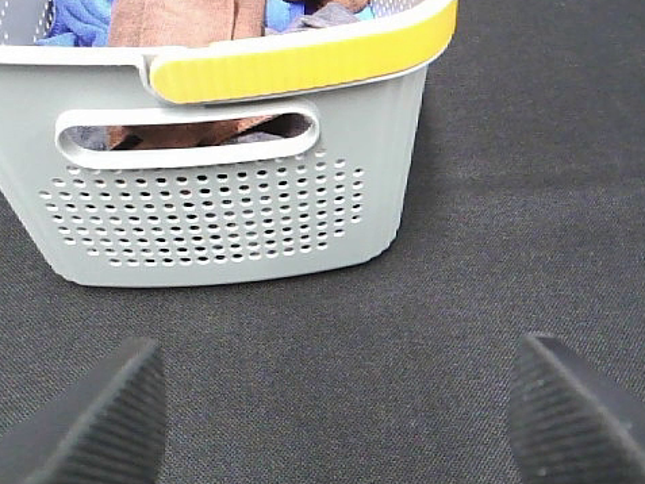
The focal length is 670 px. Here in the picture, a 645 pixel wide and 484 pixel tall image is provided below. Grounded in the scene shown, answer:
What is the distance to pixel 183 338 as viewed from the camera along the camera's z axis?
0.402m

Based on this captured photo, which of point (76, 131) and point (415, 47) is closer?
point (415, 47)

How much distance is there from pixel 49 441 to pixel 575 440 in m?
0.070

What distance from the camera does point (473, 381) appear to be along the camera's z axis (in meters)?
0.381

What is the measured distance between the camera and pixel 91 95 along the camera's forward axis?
0.288 metres

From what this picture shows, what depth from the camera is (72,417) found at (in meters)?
0.090

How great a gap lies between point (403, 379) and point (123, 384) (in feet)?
0.979

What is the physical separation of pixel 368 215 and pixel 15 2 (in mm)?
272

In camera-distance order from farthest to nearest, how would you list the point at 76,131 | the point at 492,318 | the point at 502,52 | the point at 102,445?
the point at 502,52
the point at 492,318
the point at 76,131
the point at 102,445

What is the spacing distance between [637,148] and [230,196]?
31.7 centimetres

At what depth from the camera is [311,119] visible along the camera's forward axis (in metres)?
0.311

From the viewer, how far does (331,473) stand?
352mm

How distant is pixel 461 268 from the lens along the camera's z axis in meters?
0.428

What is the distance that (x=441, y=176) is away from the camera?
0.477 metres

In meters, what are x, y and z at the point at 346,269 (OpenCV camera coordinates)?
(0.016, 0.018, 0.429)

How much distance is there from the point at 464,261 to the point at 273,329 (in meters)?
0.130

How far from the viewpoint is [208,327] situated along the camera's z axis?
0.406m

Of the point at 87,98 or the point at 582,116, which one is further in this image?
the point at 582,116

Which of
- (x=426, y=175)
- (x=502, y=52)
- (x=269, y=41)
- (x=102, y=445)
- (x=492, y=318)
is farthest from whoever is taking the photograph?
(x=502, y=52)

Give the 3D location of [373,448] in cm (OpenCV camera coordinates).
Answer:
(2.7, 10.9, 35.9)

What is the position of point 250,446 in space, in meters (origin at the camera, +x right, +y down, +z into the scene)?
(-0.038, 0.108, 0.361)

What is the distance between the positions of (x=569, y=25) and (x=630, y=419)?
1.872ft

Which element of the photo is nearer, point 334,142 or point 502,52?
point 334,142
